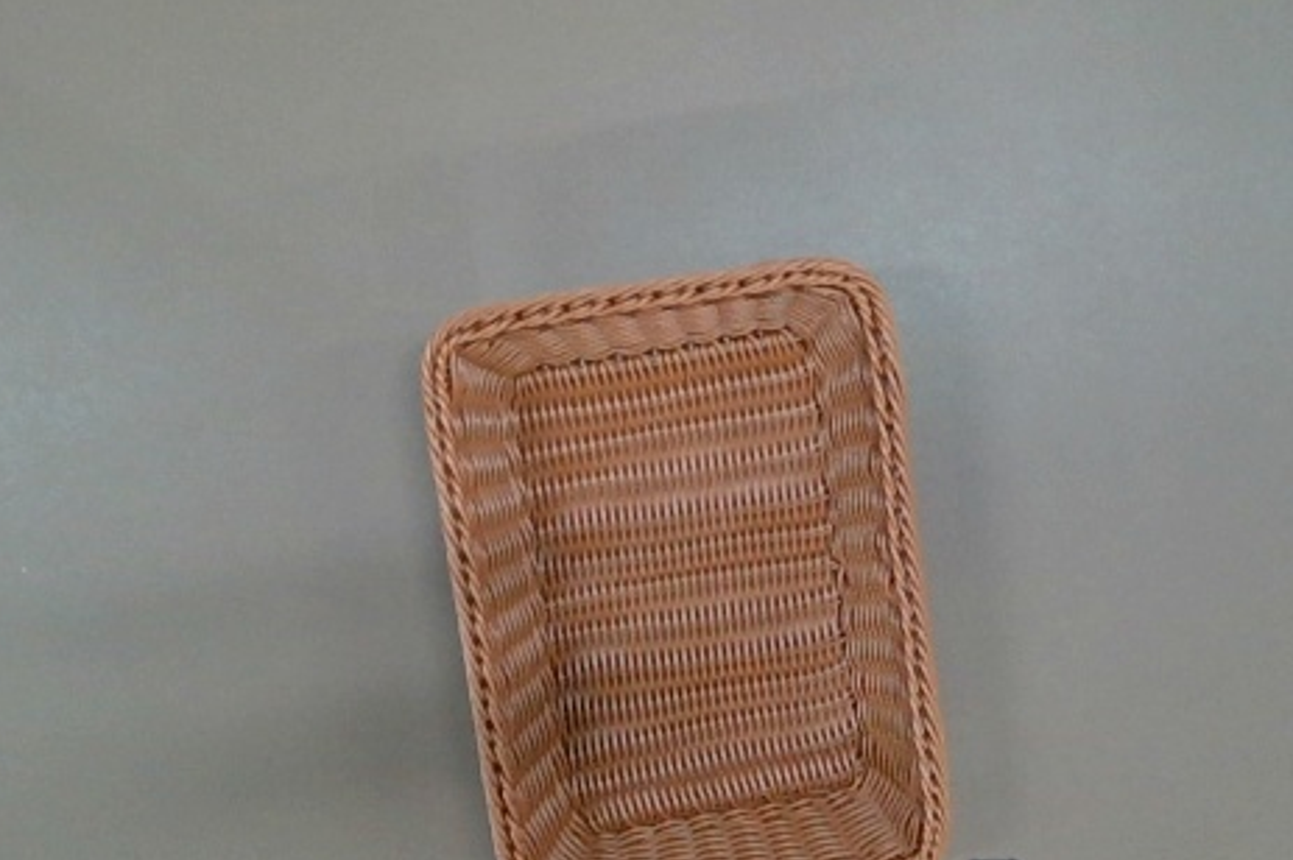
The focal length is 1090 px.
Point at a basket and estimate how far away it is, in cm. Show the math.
Location: (674, 487)
Edge pixels: (461, 632), (919, 564)
Size in the image = √((919 − 461)² + (632 − 564)²) = 463 px
True size ≈ 24.5 cm
Distance = focal length × true size / size in the image = 1090 × 24.5 / 463 = 57.7 cm
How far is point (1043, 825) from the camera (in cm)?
64.0
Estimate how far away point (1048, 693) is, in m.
0.631
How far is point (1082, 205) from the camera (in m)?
0.601
